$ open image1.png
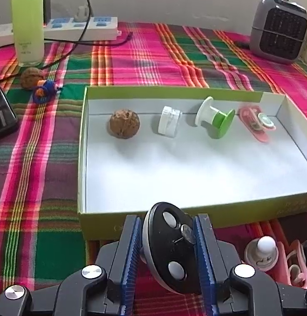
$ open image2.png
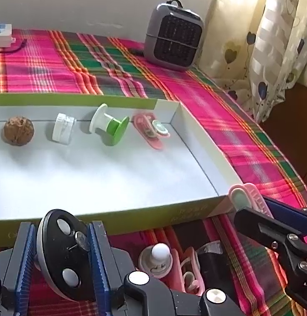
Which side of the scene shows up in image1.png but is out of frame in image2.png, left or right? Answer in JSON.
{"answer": "left"}
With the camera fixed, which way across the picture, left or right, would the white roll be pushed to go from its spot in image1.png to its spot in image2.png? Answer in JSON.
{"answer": "left"}
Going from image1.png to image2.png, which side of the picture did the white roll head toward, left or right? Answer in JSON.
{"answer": "left"}
